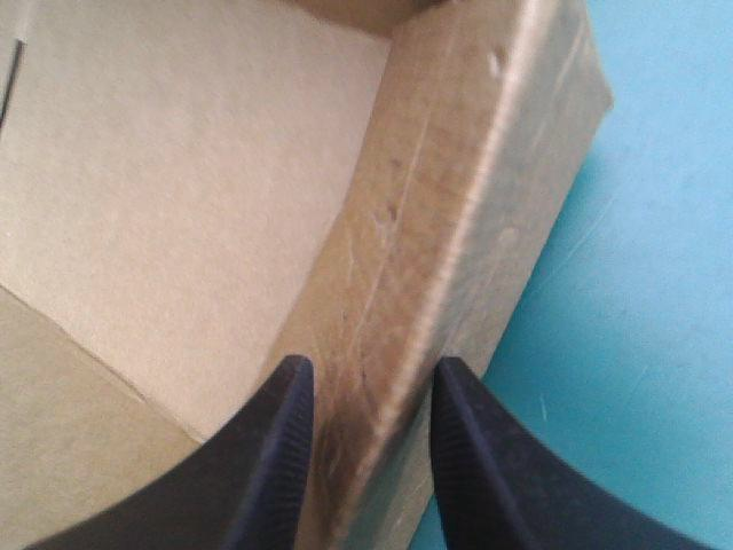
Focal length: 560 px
Give the depth of pixel (640, 242) relative to the camera. I need it in centimetres. Round it. Digits only.
20
Answer this for the image: pixel (574, 246) closer to the camera than pixel (471, 198)? Reply YES or NO.
NO
How far does pixel (574, 246) sit from pixel (706, 293)? I need it in centimetres. Round it. Digits only.
4
Which has the larger distance to the camera, pixel (608, 133) or pixel (267, 170)?
pixel (267, 170)
